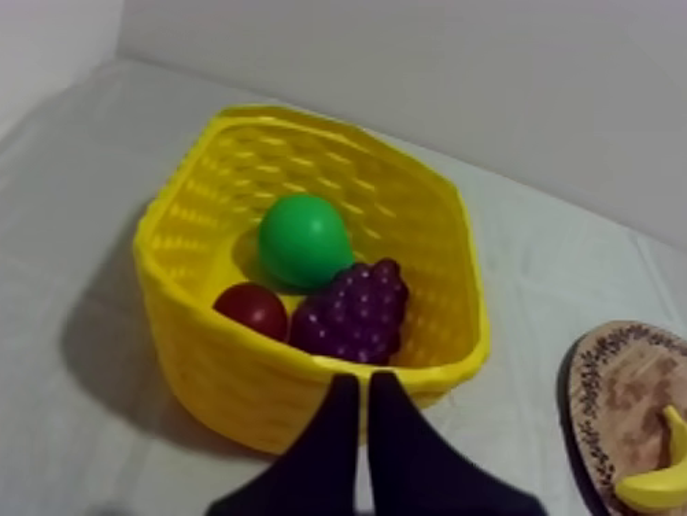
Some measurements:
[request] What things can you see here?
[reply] Yellow basket, green pear, red fruit, purple grapes, banana, round patterned board
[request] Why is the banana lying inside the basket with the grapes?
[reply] It isn't; it's on the round board.
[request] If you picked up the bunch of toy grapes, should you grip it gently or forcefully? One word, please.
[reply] Gently
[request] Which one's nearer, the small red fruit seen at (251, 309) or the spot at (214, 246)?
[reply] The small red fruit seen at (251, 309).
